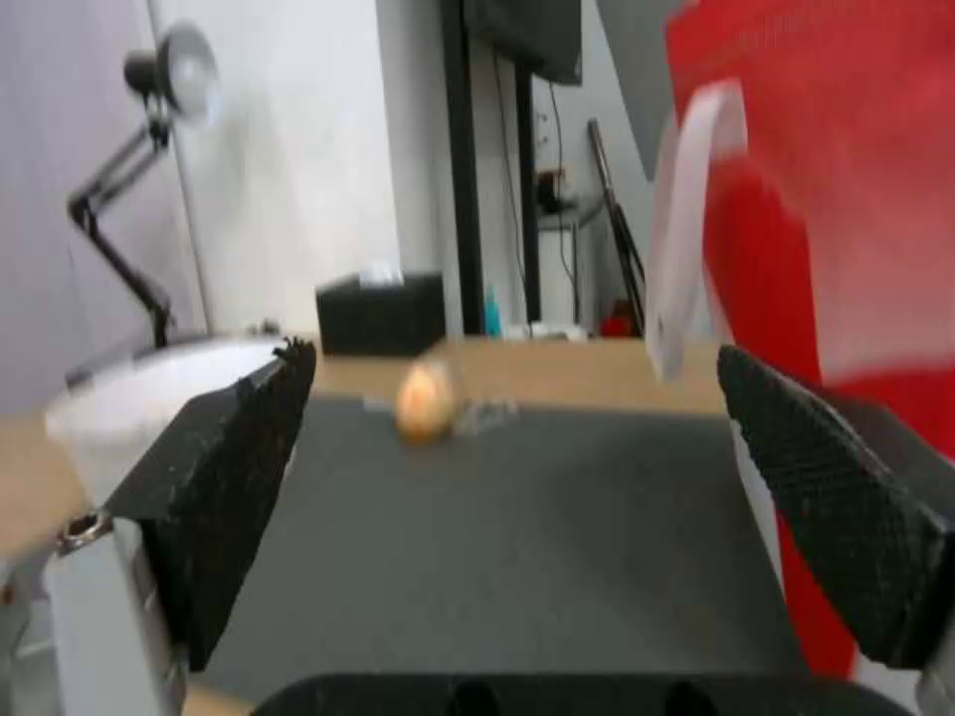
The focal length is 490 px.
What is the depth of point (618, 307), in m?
3.035
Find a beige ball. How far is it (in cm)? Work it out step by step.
Pixel: (426, 406)
Endpoints: (394, 408), (456, 396)
Size in pixels = sqrt((456 - 394)^2 + (408 - 396)^2) = 63 px
Real size ≈ 7.3 cm
Depth = focal length * real size / size in pixels = 490 * 7.3 / 63 = 56.8 cm
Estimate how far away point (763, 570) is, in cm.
35.1
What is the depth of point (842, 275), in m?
0.201
